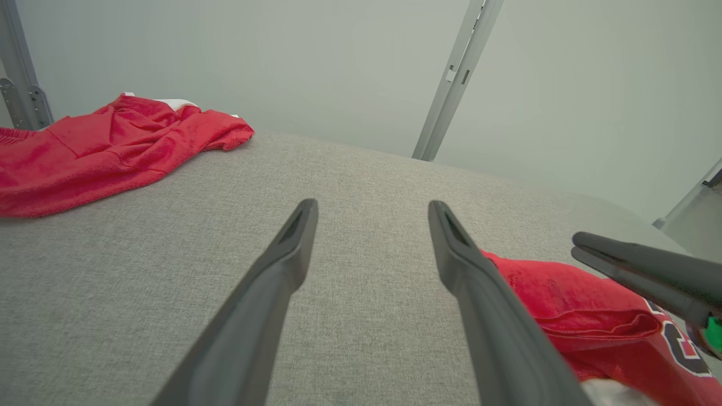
In terms of distance to the camera, between the surface at (x=331, y=135) and the surface at (x=209, y=282) the larger belongs to the surface at (x=331, y=135).
Comparing the surface at (x=339, y=290) and the surface at (x=308, y=56), the more distant object is the surface at (x=308, y=56).
Seen from the camera, the surface at (x=145, y=272) lies at a depth of one hundred eighty-eight millimetres.
Seen from the camera, of the surface at (x=127, y=100) and the surface at (x=82, y=355) the further one is the surface at (x=127, y=100).
